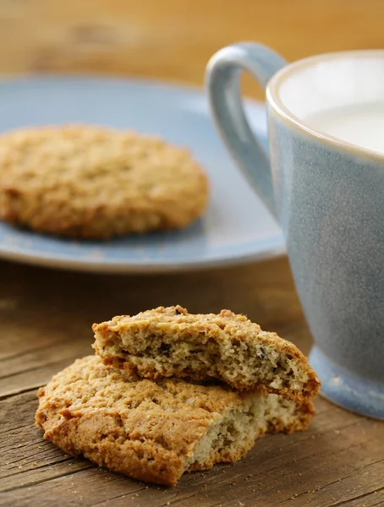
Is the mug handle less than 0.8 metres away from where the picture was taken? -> yep
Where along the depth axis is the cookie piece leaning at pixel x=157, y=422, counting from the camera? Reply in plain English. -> The camera is separated from the cookie piece leaning at pixel x=157, y=422 by 0.331 metres.
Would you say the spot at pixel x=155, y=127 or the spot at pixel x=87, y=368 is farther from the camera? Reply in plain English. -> For the spot at pixel x=155, y=127 versus the spot at pixel x=87, y=368, the deeper object is the spot at pixel x=155, y=127.
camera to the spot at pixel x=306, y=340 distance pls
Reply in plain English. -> Along the camera's viewing axis, the spot at pixel x=306, y=340 is 0.409 metres out.
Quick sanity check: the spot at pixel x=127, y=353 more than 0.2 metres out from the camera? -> yep
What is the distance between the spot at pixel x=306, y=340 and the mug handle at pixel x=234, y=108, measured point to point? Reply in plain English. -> The straight-line distance between the spot at pixel x=306, y=340 and the mug handle at pixel x=234, y=108 is 0.076 metres.
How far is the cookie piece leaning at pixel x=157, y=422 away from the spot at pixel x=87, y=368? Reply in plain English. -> The real-world distance between the cookie piece leaning at pixel x=157, y=422 and the spot at pixel x=87, y=368 is approximately 0.033 metres.
